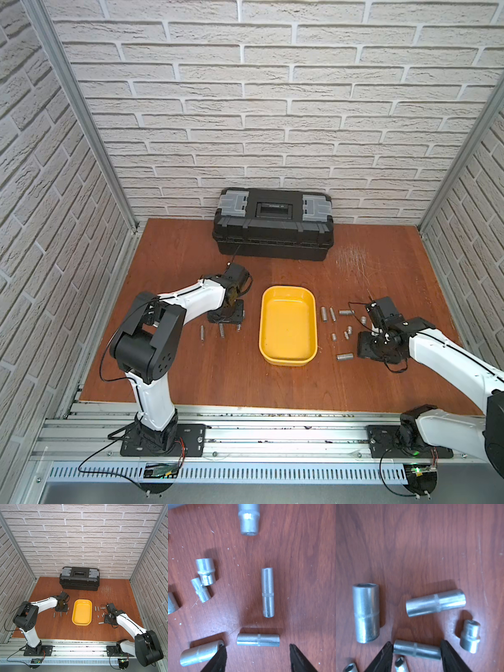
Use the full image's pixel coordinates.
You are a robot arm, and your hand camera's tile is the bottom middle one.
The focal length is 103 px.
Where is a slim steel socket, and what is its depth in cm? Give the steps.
Pixel: (258, 640)
Opposite edges: (236, 639), (279, 640)
Size in the image = sqrt((279 - 236)^2 + (640 - 639)^2) = 43 px
Real size ≈ 4.6 cm
Distance = focal length * real size / size in the image = 103 * 4.6 / 43 = 11.0 cm
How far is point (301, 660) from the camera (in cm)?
7.4
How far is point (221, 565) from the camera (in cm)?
10.3
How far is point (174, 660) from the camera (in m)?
0.13
